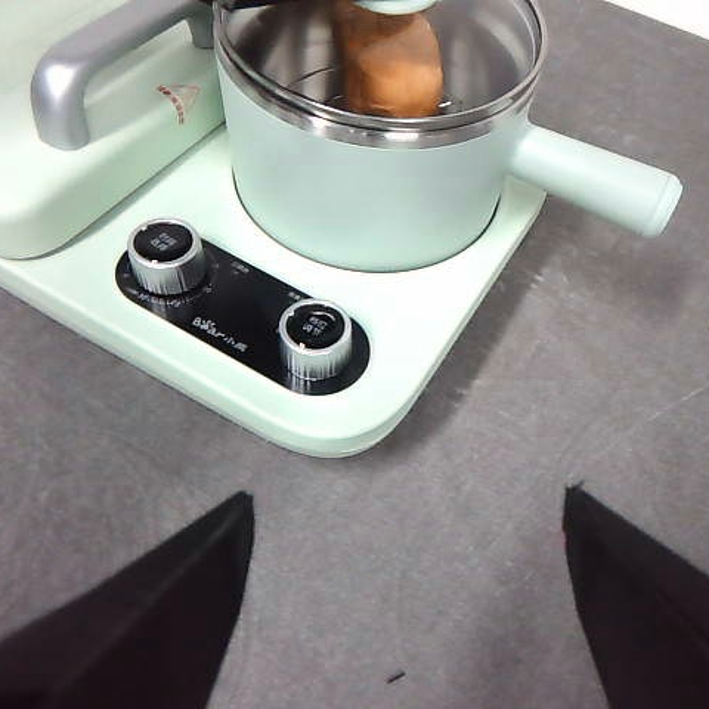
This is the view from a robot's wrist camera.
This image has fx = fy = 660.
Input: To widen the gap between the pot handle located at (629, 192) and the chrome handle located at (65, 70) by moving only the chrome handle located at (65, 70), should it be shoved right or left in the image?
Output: left
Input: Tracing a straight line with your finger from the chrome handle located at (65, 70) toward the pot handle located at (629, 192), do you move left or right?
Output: right
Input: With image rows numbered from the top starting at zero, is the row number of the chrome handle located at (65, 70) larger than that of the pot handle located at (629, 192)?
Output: no
